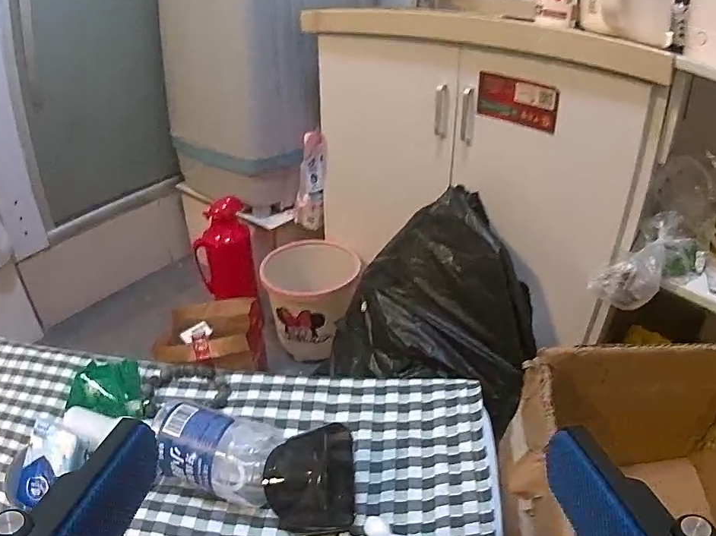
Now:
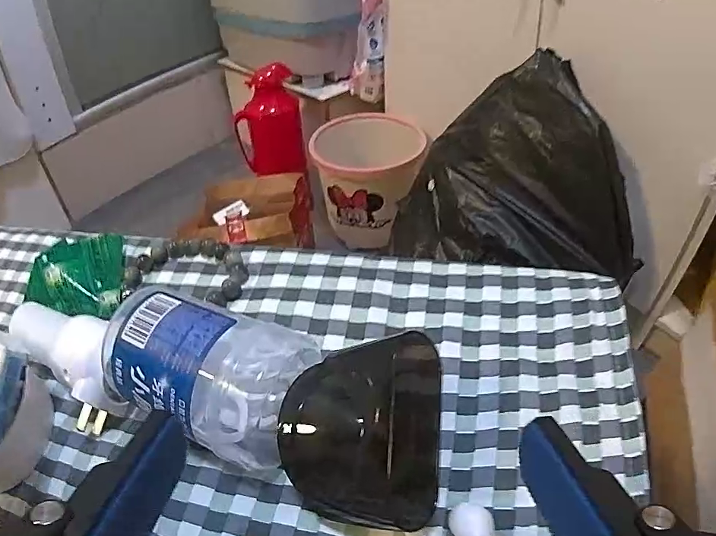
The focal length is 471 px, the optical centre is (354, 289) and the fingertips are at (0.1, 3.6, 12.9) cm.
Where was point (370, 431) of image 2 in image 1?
[315, 480]
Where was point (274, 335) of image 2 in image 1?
[255, 429]
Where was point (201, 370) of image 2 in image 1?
[216, 450]
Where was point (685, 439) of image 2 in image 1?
[512, 478]
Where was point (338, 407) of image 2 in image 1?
[295, 468]
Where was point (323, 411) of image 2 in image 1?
[287, 470]
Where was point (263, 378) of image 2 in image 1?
[252, 453]
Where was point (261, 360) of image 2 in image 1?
[250, 443]
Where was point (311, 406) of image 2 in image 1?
[280, 467]
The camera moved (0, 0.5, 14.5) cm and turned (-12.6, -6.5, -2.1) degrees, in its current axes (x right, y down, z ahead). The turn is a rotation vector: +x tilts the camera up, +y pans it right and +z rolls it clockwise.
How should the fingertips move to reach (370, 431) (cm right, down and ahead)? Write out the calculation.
Same point in image 1: (315, 480)
Lens distortion: too large to triangulate
Depth ≈ 15.7 cm
Right of the camera ≈ 0.6 cm
Down from the camera ≈ 4.9 cm
Offset = (right, down, depth) − fingertips = (0.6, 4.9, 15.7) − (0.1, 3.6, 12.9) = (0.5, 1.3, 2.8) cm
Between the fingers? no
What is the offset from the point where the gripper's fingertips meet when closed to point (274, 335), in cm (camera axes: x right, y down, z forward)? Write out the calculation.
Same point in image 1: (255, 429)
Lens distortion: too large to triangulate
Depth ≈ 18.6 cm
Right of the camera = (x − centre x) × depth ÷ focal length = (274 − 354) × 18.6 ÷ 471 = -3.2 cm
Down from the camera = (y − centre y) × depth ÷ focal length = (335 − 289) × 18.6 ÷ 471 = 1.8 cm
Offset = (right, down, depth) − fingertips = (-3.2, 1.8, 18.6) − (0.1, 3.6, 12.9) = (-3.3, -1.8, 5.7) cm
Between the fingers? no
